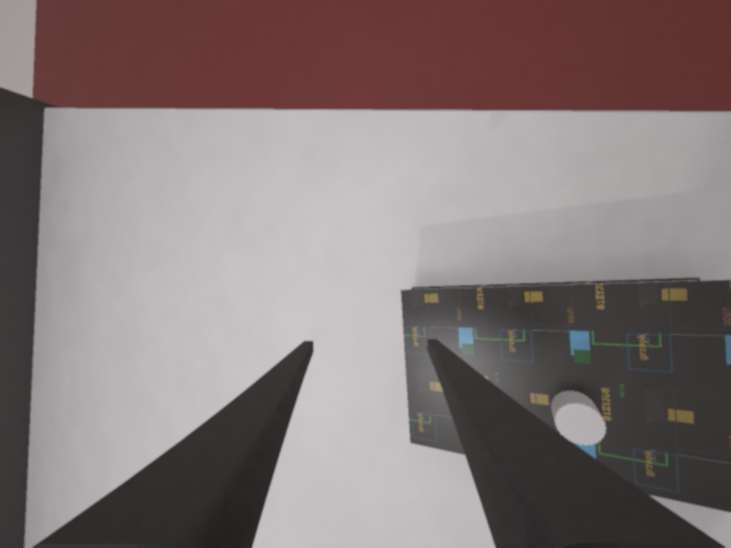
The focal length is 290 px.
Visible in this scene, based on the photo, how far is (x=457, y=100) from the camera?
108.8cm

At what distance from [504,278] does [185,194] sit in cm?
38.8

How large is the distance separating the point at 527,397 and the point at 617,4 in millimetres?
1298

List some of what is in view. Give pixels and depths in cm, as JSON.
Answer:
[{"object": "cap", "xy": [578, 418], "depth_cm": 16.0}, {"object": "book", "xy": [600, 355], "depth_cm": 16.9}]

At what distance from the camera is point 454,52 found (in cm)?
108.6

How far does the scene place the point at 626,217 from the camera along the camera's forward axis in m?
0.18

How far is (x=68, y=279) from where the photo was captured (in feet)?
1.78

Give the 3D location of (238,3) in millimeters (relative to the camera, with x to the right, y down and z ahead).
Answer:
(-687, -1458, 1571)

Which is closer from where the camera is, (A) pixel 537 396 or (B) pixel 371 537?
(A) pixel 537 396

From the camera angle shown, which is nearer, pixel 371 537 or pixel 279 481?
pixel 371 537

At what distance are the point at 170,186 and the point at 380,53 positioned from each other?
1197 millimetres

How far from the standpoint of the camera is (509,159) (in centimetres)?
21.0

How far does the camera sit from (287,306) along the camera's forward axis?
30.8cm

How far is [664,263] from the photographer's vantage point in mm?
175

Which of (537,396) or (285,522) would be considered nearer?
(537,396)

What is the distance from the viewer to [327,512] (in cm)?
29.4

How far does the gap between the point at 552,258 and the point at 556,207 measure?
0.03 m

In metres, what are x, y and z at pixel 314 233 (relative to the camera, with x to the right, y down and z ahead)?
(-0.051, -0.040, 0.289)
